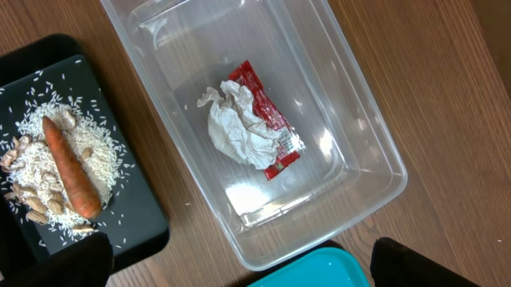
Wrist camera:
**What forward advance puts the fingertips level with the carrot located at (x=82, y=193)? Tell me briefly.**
About 19.0 cm.

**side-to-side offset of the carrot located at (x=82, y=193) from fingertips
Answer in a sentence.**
That's 18.6 cm left.

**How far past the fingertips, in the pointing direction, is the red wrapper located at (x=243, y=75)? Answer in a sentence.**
That'd be 23.9 cm.

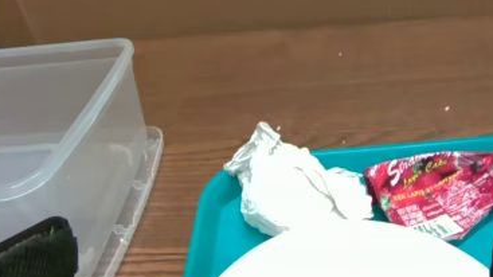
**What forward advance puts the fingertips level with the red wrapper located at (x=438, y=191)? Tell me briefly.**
About 17.0 cm.

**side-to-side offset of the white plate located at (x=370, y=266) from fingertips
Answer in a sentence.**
That's 5.0 cm right.

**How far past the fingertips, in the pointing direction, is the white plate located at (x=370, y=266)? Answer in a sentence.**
That'd be 11.3 cm.

